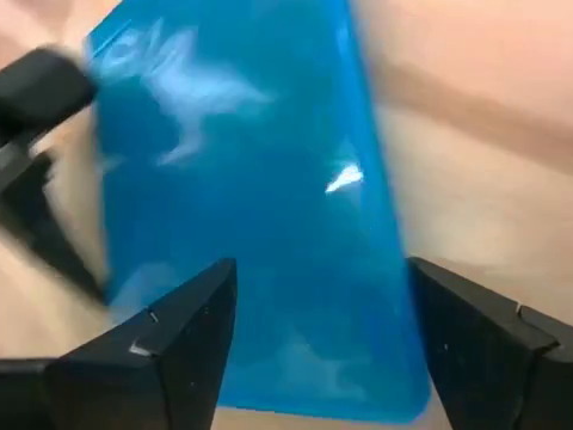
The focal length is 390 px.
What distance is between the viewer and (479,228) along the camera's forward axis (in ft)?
0.339

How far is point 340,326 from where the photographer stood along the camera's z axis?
0.119 m

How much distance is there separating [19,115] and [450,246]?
0.157 metres

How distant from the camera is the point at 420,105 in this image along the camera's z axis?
0.371ft

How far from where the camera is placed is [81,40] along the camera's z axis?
8.56 inches

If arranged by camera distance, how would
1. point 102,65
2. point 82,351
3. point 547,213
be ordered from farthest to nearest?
1. point 102,65
2. point 547,213
3. point 82,351

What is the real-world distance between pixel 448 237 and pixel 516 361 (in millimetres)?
50

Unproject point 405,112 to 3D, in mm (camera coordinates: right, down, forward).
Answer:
(36, -31, 115)

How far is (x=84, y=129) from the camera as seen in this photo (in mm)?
210

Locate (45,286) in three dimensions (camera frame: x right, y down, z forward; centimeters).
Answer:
(-13.8, 4.1, 22.4)

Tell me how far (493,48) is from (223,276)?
9.3 cm

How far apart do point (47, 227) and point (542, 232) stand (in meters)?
0.165

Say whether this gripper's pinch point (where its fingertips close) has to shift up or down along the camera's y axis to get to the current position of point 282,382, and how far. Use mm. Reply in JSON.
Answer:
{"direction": "down", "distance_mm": 38}

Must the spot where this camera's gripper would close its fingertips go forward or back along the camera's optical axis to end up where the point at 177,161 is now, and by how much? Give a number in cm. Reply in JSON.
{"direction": "forward", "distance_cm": 5.0}

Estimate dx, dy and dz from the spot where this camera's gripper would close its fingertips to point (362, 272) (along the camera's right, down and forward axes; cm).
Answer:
(1.1, -0.1, 0.7)

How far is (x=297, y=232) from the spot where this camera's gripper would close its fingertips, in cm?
2.4

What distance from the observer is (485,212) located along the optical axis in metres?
0.103

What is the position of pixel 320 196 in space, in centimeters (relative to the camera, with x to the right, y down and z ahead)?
(1.1, -0.6, 12.4)

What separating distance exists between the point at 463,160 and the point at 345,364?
2.72 inches

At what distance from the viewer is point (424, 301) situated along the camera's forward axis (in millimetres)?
91

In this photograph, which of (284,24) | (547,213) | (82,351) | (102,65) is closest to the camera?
(82,351)

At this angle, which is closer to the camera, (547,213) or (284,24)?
(547,213)

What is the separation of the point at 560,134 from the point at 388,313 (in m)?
0.064

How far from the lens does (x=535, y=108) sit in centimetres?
9.7

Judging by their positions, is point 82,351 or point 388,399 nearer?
point 82,351

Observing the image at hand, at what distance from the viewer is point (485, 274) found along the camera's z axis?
0.102 meters

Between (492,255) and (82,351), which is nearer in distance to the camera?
(82,351)
